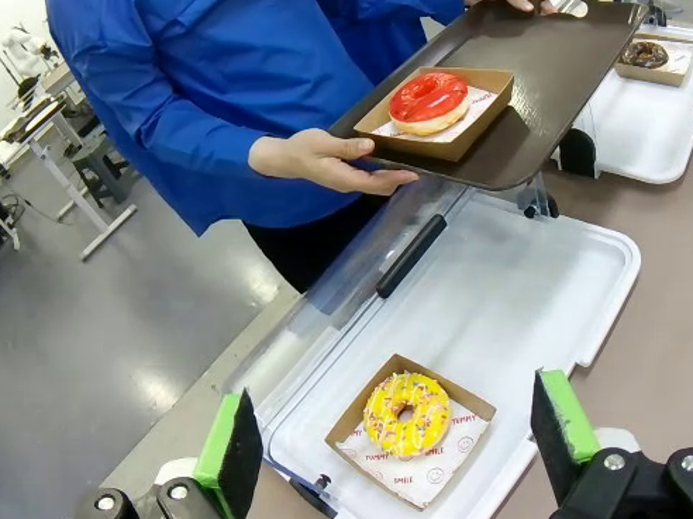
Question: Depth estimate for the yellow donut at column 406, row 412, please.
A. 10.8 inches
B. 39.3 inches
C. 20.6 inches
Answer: C

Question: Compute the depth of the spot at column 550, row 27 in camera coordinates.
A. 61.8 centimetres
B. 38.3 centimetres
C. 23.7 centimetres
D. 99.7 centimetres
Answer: A

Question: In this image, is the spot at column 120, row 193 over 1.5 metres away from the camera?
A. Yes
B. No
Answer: A

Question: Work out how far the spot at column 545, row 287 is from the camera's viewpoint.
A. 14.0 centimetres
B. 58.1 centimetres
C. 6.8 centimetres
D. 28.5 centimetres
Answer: B

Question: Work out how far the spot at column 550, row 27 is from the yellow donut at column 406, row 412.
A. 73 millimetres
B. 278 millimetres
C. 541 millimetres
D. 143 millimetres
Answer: C

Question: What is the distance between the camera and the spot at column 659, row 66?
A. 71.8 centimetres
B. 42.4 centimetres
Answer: A

